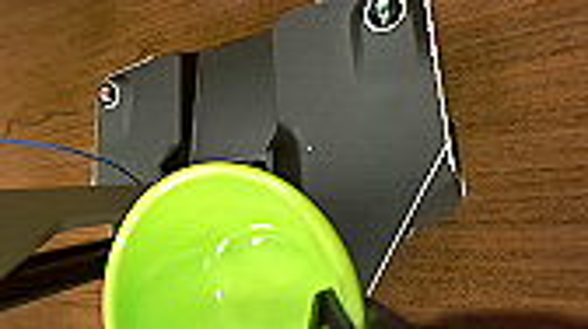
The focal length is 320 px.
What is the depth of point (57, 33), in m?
1.065
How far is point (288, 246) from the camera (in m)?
0.157
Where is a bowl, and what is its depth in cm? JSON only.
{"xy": [229, 253], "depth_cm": 16.6}
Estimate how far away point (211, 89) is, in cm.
59.2
